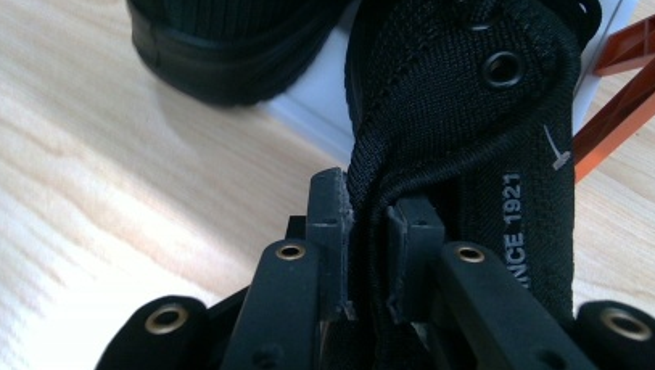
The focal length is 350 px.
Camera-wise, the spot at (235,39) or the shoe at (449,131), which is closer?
The shoe at (449,131).
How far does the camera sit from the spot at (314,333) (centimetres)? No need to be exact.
Roughly 5 cm.
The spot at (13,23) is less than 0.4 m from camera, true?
Yes.
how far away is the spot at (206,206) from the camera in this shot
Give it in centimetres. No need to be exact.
Roughly 17 cm.
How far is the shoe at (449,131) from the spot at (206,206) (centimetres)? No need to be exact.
Roughly 13 cm.
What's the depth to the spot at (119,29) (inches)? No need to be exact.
Roughly 8 in.
